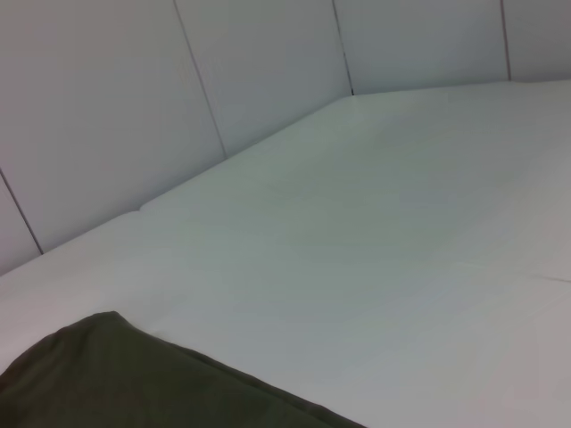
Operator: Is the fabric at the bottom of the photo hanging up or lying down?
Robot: The fabric is lying down on the surface.
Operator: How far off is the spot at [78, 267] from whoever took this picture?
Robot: The depth is 74.6 cm.
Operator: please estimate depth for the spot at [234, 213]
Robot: The camera is 77.3 cm from the spot at [234, 213].
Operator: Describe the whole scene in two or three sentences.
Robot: A broad, mostly empty white surface fills much of the view, with a piece of dark olive-green fabric at the lower left. Behind it stand pale grey panels separated by thin dark seams.
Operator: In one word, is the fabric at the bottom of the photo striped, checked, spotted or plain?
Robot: Plain
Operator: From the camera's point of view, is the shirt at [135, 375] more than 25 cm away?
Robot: Yes
